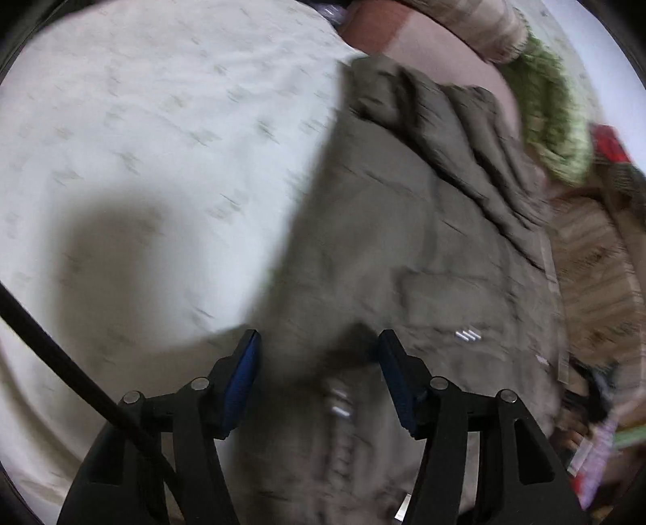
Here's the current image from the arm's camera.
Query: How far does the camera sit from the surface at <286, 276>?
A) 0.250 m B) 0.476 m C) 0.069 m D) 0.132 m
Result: D
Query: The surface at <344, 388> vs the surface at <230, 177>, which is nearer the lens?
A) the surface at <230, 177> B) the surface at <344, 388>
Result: B
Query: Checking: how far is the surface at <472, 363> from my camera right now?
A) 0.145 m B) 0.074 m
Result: A
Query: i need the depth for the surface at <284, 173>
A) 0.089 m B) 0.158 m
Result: B
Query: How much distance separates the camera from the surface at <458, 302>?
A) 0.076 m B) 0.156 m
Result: B
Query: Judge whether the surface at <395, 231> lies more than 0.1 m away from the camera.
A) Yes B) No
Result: A
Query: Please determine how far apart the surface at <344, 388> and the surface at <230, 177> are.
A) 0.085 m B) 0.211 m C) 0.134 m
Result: C
